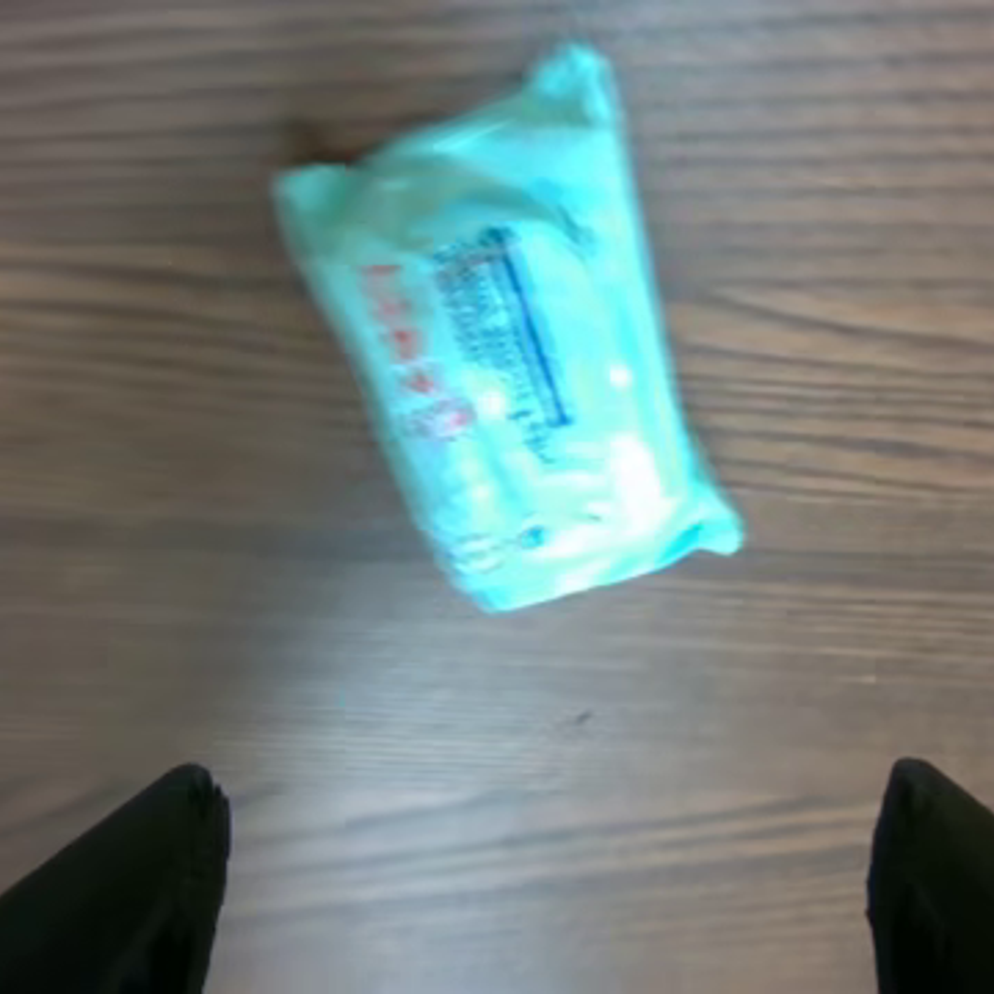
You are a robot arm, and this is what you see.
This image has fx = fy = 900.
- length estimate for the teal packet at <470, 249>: 11.9 cm
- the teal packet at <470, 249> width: 6.9 cm
